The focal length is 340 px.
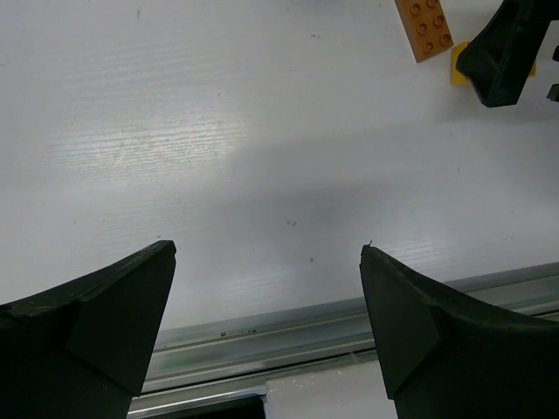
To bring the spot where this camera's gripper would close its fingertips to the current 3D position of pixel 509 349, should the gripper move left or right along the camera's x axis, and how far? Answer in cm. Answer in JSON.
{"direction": "right", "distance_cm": 4.1}

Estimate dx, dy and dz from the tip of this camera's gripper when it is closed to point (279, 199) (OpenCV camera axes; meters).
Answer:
(0.006, -0.028, 0.156)

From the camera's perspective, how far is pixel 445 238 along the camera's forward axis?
32.9 centimetres

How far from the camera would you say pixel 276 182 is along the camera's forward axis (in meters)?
0.30

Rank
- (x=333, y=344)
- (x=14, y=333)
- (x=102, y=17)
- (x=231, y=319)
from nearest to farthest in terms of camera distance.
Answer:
(x=14, y=333) < (x=102, y=17) < (x=231, y=319) < (x=333, y=344)

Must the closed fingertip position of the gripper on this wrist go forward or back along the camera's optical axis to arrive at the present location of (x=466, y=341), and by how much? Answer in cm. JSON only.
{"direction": "back", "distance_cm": 8.5}

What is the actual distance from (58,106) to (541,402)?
0.33 m

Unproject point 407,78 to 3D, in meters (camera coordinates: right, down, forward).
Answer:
(0.112, -0.118, 0.299)

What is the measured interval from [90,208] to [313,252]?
0.20 m

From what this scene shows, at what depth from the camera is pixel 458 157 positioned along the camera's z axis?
316mm

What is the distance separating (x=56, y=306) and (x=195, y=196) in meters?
0.23

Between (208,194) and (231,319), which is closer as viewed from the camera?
(208,194)

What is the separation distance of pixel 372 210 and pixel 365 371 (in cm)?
16.1

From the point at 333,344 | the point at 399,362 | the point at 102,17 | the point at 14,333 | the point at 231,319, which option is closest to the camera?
the point at 14,333

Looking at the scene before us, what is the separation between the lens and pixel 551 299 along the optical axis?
0.37 meters

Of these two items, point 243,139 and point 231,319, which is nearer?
point 243,139

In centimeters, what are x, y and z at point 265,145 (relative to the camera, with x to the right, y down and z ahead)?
(-1.2, -5.8, 29.6)

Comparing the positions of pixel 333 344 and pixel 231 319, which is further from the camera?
pixel 333 344

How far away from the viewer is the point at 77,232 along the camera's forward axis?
29.2 centimetres

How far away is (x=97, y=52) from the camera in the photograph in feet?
0.89

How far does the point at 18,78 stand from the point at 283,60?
211 millimetres

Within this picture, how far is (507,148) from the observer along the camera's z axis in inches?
12.59

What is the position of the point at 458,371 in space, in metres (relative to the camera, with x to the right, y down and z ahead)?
(0.035, 0.031, 0.067)

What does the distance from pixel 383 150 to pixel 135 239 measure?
233 mm

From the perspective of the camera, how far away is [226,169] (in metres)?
0.30

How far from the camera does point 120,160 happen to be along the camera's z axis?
28.6 cm

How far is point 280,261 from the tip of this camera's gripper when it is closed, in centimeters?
16.9
